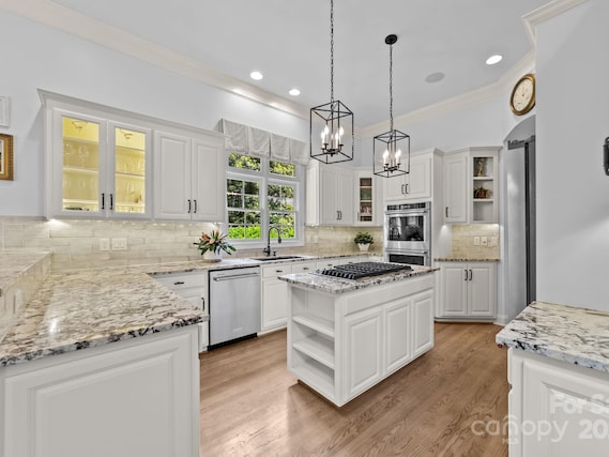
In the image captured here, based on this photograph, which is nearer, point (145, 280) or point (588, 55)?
point (588, 55)

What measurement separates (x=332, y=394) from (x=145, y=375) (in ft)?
4.45

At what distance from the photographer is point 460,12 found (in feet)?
8.15

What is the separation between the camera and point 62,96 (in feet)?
8.11

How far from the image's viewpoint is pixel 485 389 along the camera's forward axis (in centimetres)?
220

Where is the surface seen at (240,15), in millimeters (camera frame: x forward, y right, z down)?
(2622, -594, -2007)

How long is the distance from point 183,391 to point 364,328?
4.22 feet

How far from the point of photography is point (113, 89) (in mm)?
2990

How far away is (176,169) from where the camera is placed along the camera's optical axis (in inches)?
122

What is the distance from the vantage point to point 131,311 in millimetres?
1287

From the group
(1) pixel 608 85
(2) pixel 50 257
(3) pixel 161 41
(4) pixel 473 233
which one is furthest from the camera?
(4) pixel 473 233

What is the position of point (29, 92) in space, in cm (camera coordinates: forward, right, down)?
(258, -244, -121)

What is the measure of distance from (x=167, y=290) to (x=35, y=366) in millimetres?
799

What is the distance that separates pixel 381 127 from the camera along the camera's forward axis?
5228 mm

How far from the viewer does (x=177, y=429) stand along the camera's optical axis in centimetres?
117

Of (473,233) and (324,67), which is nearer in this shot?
(324,67)

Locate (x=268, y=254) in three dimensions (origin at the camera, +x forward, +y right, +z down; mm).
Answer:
(4080, -520, 376)

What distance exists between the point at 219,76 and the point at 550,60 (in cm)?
345

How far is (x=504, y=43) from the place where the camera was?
9.49 feet

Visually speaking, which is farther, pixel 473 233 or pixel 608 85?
pixel 473 233

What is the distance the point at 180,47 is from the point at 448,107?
3.90 metres

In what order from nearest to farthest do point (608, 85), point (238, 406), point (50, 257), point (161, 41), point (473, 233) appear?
point (608, 85)
point (238, 406)
point (50, 257)
point (161, 41)
point (473, 233)

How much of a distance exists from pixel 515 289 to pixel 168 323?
11.6 feet
